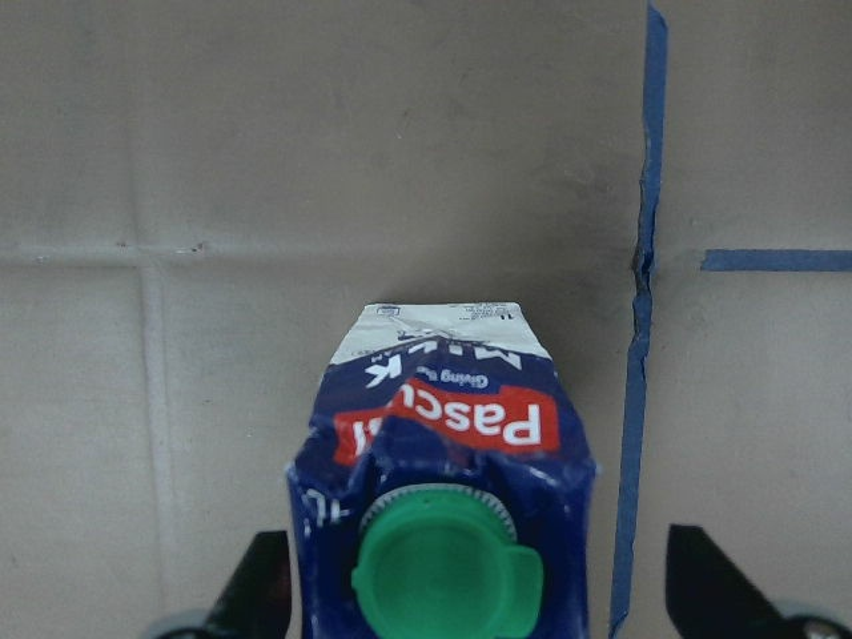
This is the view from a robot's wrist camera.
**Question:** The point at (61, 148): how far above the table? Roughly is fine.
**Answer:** 0cm.

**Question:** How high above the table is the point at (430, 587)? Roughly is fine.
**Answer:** 19cm.

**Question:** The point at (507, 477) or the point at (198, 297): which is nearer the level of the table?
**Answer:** The point at (198, 297).

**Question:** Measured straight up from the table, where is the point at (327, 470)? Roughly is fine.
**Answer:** 18cm.

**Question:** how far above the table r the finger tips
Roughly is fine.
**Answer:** 14cm.

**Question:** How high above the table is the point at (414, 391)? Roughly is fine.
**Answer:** 16cm.

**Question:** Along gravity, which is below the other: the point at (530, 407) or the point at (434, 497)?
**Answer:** The point at (530, 407).

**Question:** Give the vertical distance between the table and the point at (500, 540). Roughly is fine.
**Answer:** 19cm.

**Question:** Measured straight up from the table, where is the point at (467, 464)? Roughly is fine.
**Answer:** 18cm.

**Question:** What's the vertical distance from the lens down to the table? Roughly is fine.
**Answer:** 29cm.

